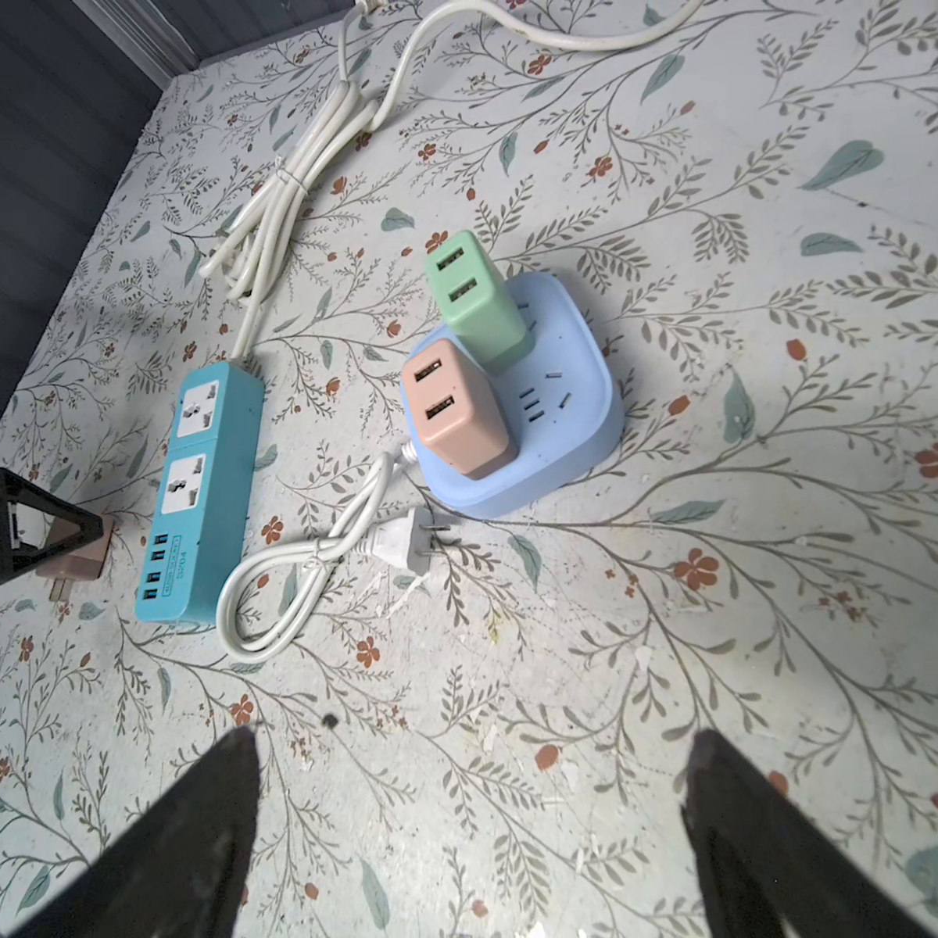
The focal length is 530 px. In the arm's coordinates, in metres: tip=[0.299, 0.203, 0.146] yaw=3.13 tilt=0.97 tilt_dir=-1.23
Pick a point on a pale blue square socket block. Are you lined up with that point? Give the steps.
Pale blue square socket block: at (571, 427)
Spot straight below the gripper: (622, 730)
Offset right in the image ≈ -0.002 m
Offset up in the image ≈ 0.109 m
Image right, in the arm's axes = (cos(yaw), sin(yaw)) = (cos(3.13), sin(3.13)) = (-1.000, 0.012)
Image up, in the arm's axes = (-sin(yaw), cos(yaw)) = (-0.012, -1.000)
Move = offset right × image right + offset up × image up = -0.002 × (-1.000, 0.012) + 0.109 × (-0.012, -1.000) = (0.001, -0.109) m
Goal = tip + move = (0.299, 0.203) + (0.001, -0.109) = (0.300, 0.094) m
Length of the move = √(0.001² + (-0.109)²) = 0.109 m
Lined up (within 0.02 m)? 0.109 ≥ 0.02, so no
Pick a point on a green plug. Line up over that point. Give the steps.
Green plug: at (477, 304)
Spot straight below the gripper: (622, 730)
Offset right in the image ≈ -0.025 m
Offset up in the image ≈ 0.146 m
Image right, in the arm's axes = (cos(yaw), sin(yaw)) = (cos(3.13), sin(3.13)) = (-1.000, 0.012)
Image up, in the arm's axes = (-sin(yaw), cos(yaw)) = (-0.012, -1.000)
Move = offset right × image right + offset up × image up = -0.025 × (-1.000, 0.012) + 0.146 × (-0.012, -1.000) = (0.023, -0.146) m
Goal = tip + move = (0.299, 0.203) + (0.023, -0.146) = (0.322, 0.057) m
Length of the move = √(0.023² + (-0.146)²) = 0.148 m
Lined up before the move (within 0.02 m)? 0.148 ≥ 0.02, so no
